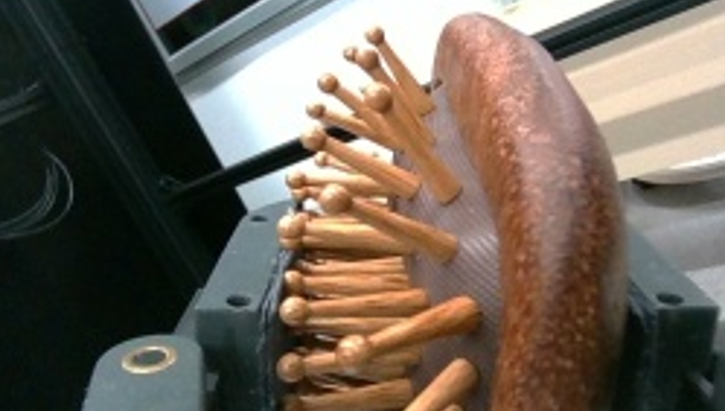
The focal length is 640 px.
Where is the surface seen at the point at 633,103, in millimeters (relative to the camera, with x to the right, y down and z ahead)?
(522, -196, 1207)

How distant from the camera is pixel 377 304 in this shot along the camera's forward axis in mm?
89

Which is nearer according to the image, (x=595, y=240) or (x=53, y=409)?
(x=595, y=240)

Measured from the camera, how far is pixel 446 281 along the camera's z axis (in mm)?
87

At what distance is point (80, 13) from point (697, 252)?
149.3 cm

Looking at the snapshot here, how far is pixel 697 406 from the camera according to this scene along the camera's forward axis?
0.253 feet

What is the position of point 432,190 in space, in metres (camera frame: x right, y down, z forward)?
(0.010, -0.002, 0.093)

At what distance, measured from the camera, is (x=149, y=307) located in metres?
1.455

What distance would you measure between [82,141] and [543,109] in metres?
1.448

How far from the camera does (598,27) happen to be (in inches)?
34.33

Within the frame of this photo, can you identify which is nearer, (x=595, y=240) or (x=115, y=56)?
(x=595, y=240)

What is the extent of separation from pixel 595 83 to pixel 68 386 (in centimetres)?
123.7

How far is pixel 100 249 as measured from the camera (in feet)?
4.598

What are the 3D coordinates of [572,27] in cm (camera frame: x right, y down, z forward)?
(29.3, -24.7, 87.7)

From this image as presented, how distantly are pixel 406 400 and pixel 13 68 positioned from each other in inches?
56.85

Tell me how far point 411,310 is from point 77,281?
1.426 meters

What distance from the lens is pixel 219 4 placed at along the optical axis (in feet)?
4.664

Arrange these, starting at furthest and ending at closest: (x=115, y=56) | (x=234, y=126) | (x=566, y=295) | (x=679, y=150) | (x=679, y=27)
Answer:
(x=234, y=126) → (x=115, y=56) → (x=679, y=150) → (x=679, y=27) → (x=566, y=295)

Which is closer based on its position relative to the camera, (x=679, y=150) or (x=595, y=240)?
(x=595, y=240)

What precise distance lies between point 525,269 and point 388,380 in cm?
2.9

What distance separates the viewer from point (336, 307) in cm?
8.9

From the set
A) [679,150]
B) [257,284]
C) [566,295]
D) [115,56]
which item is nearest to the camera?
[566,295]

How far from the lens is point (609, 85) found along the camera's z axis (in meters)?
1.206
